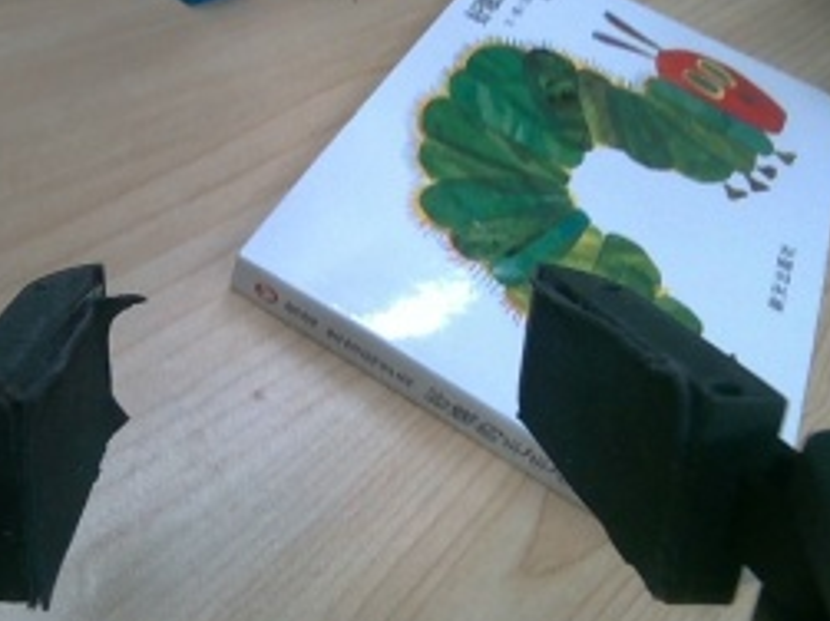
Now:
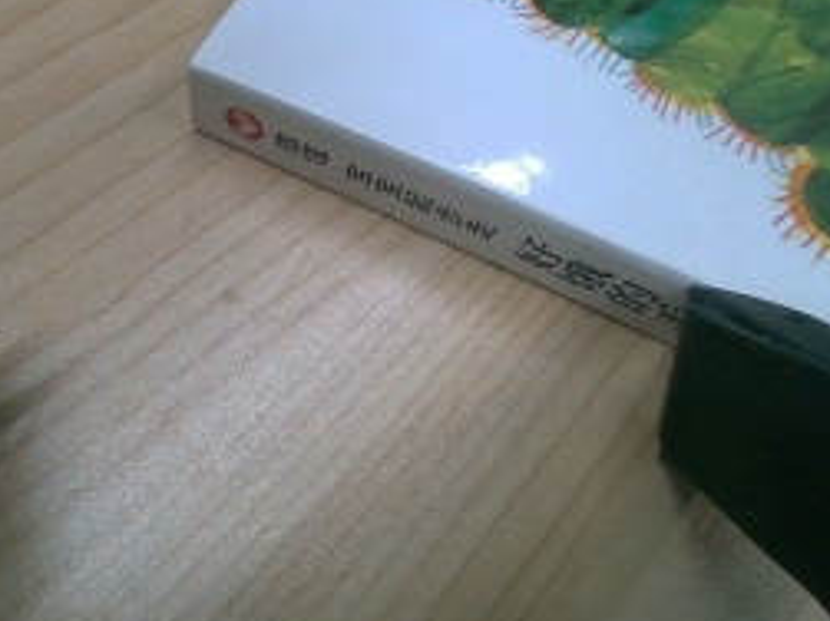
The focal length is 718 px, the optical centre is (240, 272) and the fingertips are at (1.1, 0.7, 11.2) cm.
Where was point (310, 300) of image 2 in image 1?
[304, 404]
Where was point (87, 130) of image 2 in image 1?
[169, 275]
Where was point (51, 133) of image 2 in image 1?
[146, 273]
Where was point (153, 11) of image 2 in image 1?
[216, 195]
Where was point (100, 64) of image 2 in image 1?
[180, 228]
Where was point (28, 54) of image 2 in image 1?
[132, 214]
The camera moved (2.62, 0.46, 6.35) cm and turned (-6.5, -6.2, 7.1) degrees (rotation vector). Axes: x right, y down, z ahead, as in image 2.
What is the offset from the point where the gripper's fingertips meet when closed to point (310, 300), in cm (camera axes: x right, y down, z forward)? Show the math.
Same point in image 1: (304, 404)
Lens distortion: small
With the camera's turn undone = (304, 404) rotated by (6.5, 6.2, -7.1) degrees = (393, 309)
Parallax in x = 393 - 310 = 83 px
Pixels from centre = 393 - 240 = 153 px
Depth = (focal length * move right - pixels from centre * move ahead) / parallax = (718 * 2.62 - 153 * 6.35) / 83 = (1881.16 - 971.55) / 83 = 909.61 / 83 = 11.0 cm
Right of the camera = (x - centre x) * depth / focal length = (310 - 240) * 11.0 / 718 = 1.1 cm
Down from the camera = (y - centre y) * depth / focal length = (300 - 272) * 11.0 / 718 = 0.4 cm
From the fingertips = (right, down, depth) - fingertips = (1.1, 0.4, 11.0) - (1.1, 0.7, 11.2) = (0.0, -0.3, -0.2) cm
Between the fingers? yes
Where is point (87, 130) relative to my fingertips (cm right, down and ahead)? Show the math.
Same point in image 1: (169, 275)
Lens distortion: small
With the camera's turn undone = (169, 275) rotated by (6.5, 6.2, -7.1) degrees = (242, 198)
Parallax in x = 242 - 87 = 155 px
Pixels from centre = 242 - 240 = 2 px
Depth = (focal length * move right - pixels from centre * move ahead) / parallax = (718 * 2.62 - 2 * 6.35) / 155 = (1881.16 - 12.7) / 155 = 1868.46 / 155 = 12.1 cm
Right of the camera = (x - centre x) * depth / focal length = (87 - 240) * 12.1 / 718 = -2.6 cm
Down from the camera = (y - centre y) * depth / focal length = (130 - 272) * 12.1 / 718 = -2.4 cm
From the fingertips = (right, down, depth) - fingertips = (-2.6, -2.4, 12.1) - (1.1, 0.7, 11.2) = (-3.7, -3.1, 0.9) cm
Between the fingers? no
